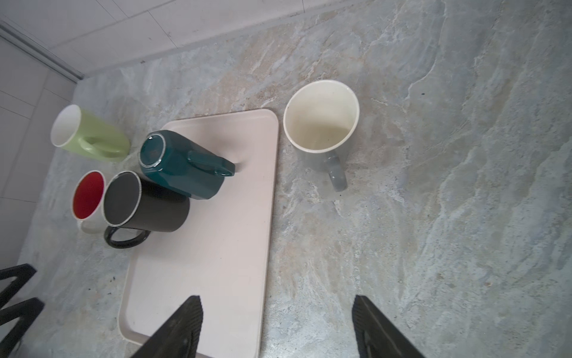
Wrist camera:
During a left-to-right gripper sweep in the camera's view, is the teal mug at 179,167 reached after or before the gripper's present spot?
1: before
2: after
1: before
Which half of the photo could you skip when looking for the teal mug at 179,167, right or left?
1: left
2: right
2: right
